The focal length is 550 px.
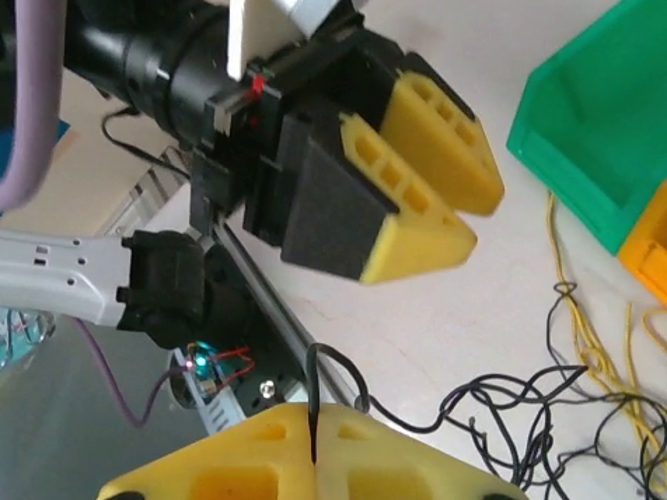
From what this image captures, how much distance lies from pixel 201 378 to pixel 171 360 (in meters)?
0.064

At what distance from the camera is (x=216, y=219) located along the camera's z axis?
0.677ft

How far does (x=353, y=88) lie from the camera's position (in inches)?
8.68

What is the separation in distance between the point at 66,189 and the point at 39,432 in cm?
31.2

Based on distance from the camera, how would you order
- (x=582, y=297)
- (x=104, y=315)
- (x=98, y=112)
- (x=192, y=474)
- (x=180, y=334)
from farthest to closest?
(x=98, y=112) > (x=180, y=334) > (x=104, y=315) > (x=582, y=297) > (x=192, y=474)

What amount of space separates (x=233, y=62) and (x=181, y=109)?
3.5 cm

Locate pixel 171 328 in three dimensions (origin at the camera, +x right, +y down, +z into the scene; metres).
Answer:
(-0.135, 0.065, 0.455)

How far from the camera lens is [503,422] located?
0.387m

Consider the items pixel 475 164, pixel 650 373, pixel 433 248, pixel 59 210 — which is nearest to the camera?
pixel 433 248

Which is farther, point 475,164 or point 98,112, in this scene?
point 98,112

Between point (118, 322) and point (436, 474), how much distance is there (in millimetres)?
406

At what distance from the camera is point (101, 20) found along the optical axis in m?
0.203

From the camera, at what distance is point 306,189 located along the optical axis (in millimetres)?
182

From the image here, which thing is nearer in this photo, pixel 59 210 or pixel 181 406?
pixel 181 406

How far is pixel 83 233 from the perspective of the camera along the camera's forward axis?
0.760 m

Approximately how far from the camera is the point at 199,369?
54.1 centimetres

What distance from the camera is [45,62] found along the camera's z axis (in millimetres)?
107

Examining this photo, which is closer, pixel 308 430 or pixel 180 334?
pixel 308 430

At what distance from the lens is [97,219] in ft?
2.491

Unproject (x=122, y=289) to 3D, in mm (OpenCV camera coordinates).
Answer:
(-165, 31, 423)

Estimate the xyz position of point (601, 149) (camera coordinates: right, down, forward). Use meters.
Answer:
(0.199, -0.075, 0.415)

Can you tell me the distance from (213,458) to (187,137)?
0.171 m

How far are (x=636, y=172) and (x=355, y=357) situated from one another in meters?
0.255
